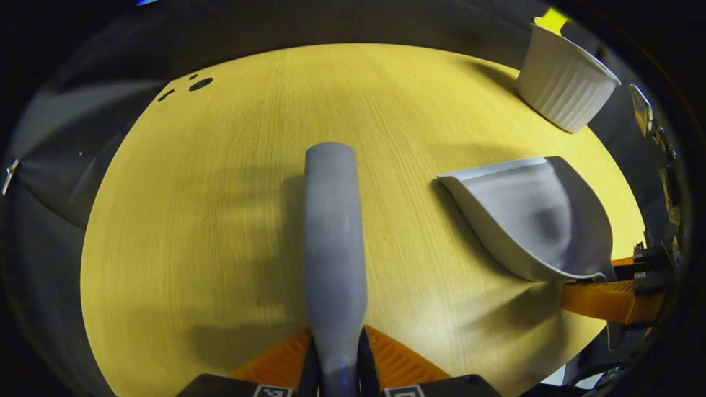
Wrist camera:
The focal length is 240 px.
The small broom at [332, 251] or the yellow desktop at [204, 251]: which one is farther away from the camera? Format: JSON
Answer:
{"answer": "yellow desktop"}
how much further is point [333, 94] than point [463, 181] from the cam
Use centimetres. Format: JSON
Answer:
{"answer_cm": 7.9}
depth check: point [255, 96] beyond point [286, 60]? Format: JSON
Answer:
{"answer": false}
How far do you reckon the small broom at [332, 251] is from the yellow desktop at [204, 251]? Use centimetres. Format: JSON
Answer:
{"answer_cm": 13.0}
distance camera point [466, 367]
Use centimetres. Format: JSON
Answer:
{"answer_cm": 12.0}
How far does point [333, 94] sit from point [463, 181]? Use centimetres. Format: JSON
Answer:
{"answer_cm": 21.4}
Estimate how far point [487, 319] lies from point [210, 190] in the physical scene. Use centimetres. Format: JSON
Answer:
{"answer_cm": 29.3}
